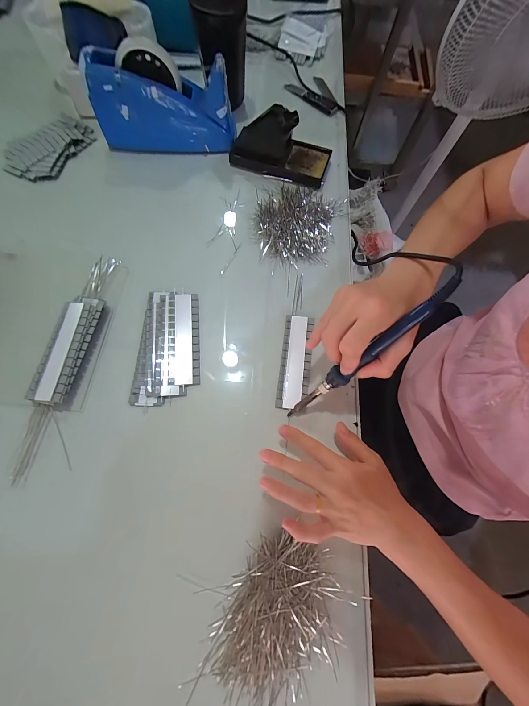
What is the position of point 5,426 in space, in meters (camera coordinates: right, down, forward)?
(-0.324, 0.092, 0.347)

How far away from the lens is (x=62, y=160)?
44.8cm

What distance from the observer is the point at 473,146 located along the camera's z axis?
0.893 m

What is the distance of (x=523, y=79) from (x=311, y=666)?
3.761 feet

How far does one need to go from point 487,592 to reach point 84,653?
391 millimetres

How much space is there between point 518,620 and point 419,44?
2.036 m

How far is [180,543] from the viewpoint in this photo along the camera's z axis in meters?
0.330

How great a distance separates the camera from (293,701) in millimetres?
252

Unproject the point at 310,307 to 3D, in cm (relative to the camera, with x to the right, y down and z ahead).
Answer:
(6.4, -6.3, 38.7)

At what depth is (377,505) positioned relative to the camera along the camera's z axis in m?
0.274

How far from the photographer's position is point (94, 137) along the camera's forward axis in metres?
0.465

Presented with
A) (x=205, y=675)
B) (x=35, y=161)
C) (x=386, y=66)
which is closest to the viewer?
(x=205, y=675)

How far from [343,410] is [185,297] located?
0.845 feet

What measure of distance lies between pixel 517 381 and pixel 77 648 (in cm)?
48.2

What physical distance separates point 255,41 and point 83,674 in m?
0.946

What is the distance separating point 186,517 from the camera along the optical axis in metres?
0.349

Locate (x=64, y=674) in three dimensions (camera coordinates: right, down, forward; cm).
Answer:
(-18.7, 30.0, 25.9)

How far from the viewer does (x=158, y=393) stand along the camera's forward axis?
13.25 inches

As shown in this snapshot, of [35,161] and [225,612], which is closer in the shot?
[225,612]

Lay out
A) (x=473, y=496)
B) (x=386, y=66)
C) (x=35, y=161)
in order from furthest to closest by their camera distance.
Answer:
(x=386, y=66) > (x=35, y=161) > (x=473, y=496)

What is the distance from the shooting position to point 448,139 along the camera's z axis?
0.851 metres

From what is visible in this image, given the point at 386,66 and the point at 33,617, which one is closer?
the point at 33,617
